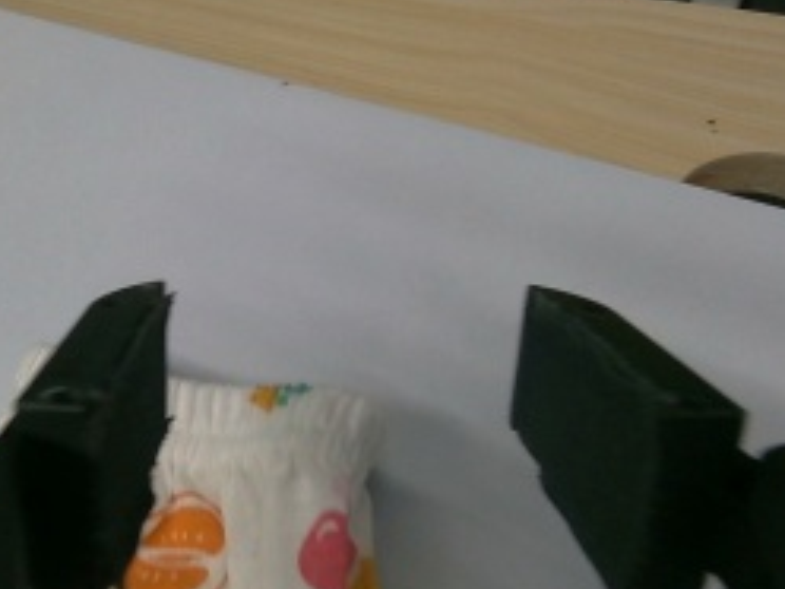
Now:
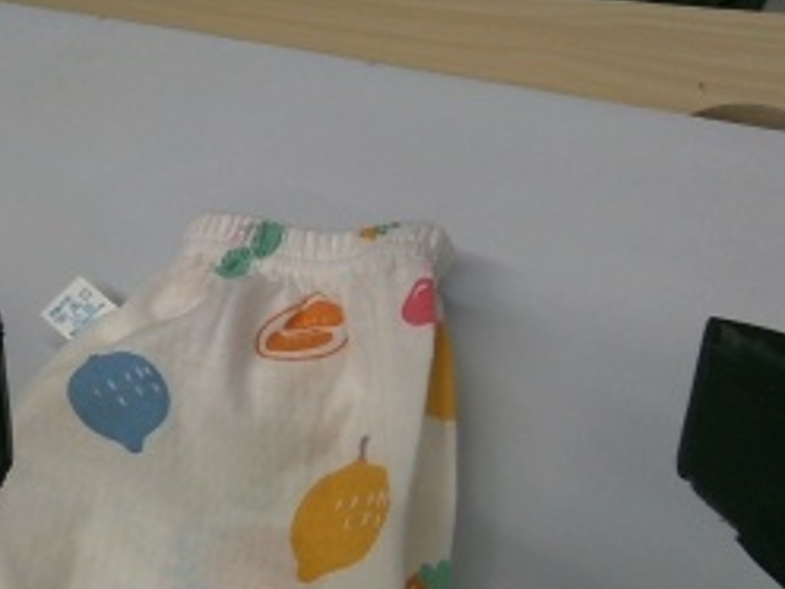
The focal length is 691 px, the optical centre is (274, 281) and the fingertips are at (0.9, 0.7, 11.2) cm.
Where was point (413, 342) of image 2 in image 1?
out of view
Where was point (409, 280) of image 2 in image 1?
[314, 504]
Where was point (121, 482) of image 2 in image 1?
out of view
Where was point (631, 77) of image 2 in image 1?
[619, 105]
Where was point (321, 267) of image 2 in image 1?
[197, 447]
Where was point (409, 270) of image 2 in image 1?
[315, 485]
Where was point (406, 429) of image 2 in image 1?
out of view
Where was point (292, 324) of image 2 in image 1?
[155, 538]
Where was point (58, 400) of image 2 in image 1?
out of view
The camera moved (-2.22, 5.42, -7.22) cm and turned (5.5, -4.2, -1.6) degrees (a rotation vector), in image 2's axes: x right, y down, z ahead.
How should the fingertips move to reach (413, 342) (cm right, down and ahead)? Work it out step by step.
Match in image 1: out of view, so can't triangulate
Estimated depth ≈ 18.4 cm
Right of the camera = (x - centre x) · depth / focal length = (413 - 274) · 18.4 / 691 = 3.7 cm
Down from the camera = (y - centre y) · depth / focal length = (342 - 281) · 18.4 / 691 = 1.6 cm
Offset = (right, down, depth) - fingertips = (3.7, 1.6, 18.4) - (0.9, 0.7, 11.2) = (2.8, 0.9, 7.2) cm
Would closing now pinch that exact spot? no
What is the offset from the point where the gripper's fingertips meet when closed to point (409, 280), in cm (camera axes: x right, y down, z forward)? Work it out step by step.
Match in image 1: (314, 504)
Lens distortion: small
Corrected for the turn = (314, 504) rotated by (-5.5, 4.2, 1.6) degrees = (360, 583)
Shift in y = 583 - 280 = 303 px
Pixels from centre = 583 - 281 = 302 px
Depth = (focal length · move down - pixels from centre · move ahead) / shift = (691 · 5.42 - 302 · (-7.22)) / 303 = (3745.22 - (-2180.44)) / 303 = 5925.66 / 303 = 19.6 cm
Right of the camera = (x - centre x) · depth / focal length = (409 - 274) · 19.6 / 691 = 3.8 cm
Down from the camera = (y - centre y) · depth / focal length = (280 - 281) · 19.6 / 691 = 0.0 cm
Offset = (right, down, depth) - fingertips = (3.8, 0.0, 19.6) - (0.9, 0.7, 11.2) = (2.9, -0.7, 8.4) cm
Would closing now pinch that exact spot? no
